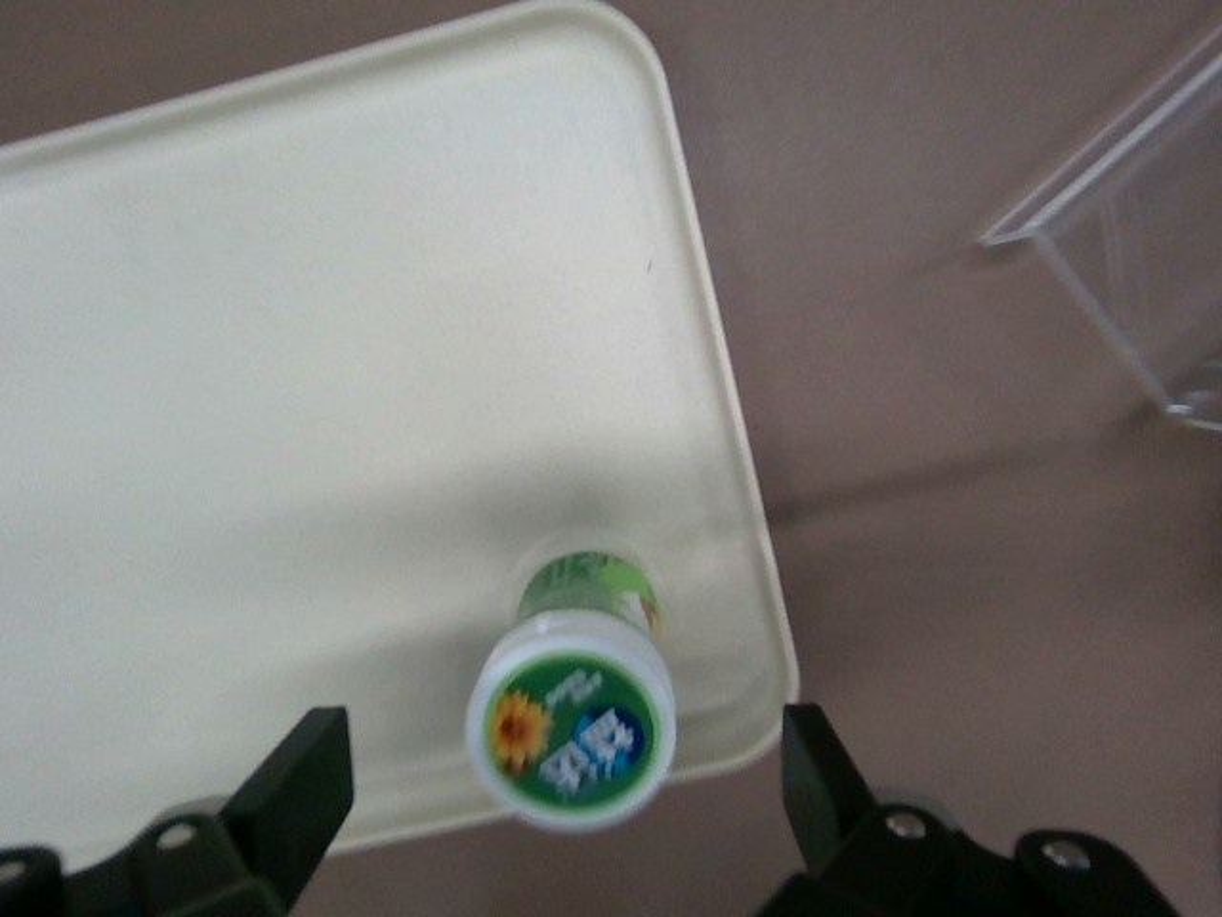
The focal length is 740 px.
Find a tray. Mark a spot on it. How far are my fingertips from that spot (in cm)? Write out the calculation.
Where the fingertips would meet: at (573, 712), depth ~ 15.5 cm
Tray: at (287, 342), depth ~ 26.3 cm
Ahead = object depth - fingertip depth = 26.3 - 15.5 = 10.8 cm
Right of the fingertips ~ -11.0 cm
Down from the fingertips ~ -9.5 cm
Distance = sqrt(ahead**2 + right**2 + down**2) = sqrt(10.8**2 + (-11.0)**2 + (-9.5)**2) = 18.1 cm
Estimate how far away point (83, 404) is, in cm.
26.8
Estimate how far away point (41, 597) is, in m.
0.279
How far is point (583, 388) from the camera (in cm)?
26.5
